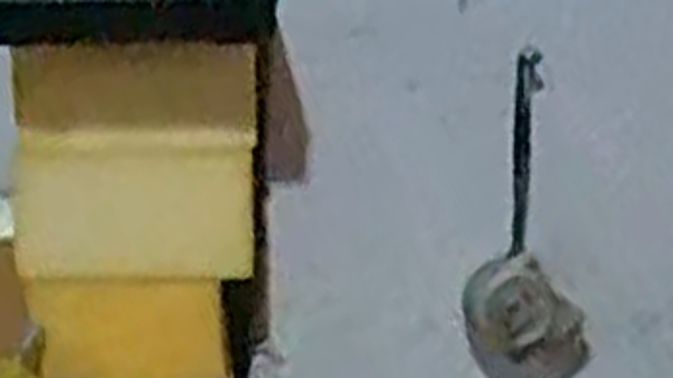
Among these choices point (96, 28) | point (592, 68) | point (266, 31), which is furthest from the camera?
point (592, 68)

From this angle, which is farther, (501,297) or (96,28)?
(501,297)

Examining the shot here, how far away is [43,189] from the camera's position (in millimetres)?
861

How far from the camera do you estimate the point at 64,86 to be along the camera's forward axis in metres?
0.82

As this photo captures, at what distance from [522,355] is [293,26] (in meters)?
0.26

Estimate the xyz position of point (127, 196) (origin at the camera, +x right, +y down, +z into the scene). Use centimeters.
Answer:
(-12.5, 0.5, 89.4)

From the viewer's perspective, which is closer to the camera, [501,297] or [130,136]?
[130,136]

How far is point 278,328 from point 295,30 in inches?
7.94

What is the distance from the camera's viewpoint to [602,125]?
1.04 meters

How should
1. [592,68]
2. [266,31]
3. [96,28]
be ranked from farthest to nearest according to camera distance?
[592,68] > [266,31] > [96,28]

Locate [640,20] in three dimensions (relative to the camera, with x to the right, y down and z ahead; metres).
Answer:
(0.205, -0.114, 1.034)

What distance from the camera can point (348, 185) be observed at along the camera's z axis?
1.03m

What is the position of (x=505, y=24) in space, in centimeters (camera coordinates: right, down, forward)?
(11.3, -11.1, 102.5)

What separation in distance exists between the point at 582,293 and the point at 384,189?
153 mm

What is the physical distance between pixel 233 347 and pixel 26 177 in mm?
198

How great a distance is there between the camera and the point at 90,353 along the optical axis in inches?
36.34

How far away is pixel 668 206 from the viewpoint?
3.479ft

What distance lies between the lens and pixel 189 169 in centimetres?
91.4

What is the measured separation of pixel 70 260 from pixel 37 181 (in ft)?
0.20

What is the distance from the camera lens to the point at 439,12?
105.9cm

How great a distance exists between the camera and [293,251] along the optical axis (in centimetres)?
100.6

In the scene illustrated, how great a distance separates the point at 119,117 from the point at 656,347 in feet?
1.42

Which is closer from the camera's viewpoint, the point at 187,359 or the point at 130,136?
the point at 130,136
